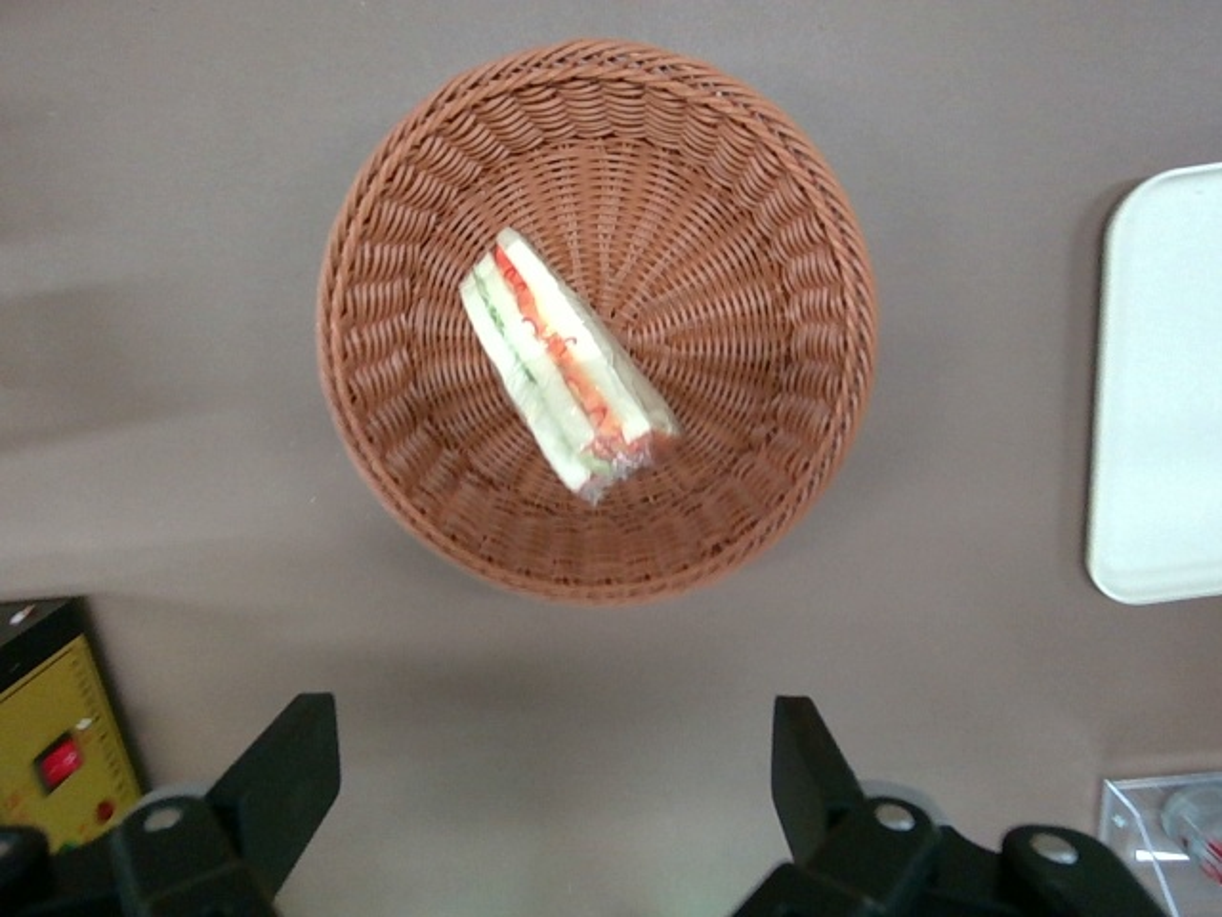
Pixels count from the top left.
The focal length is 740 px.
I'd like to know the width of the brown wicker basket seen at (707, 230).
Approx. 28.5cm
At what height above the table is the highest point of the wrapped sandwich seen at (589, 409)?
Approx. 13.1cm
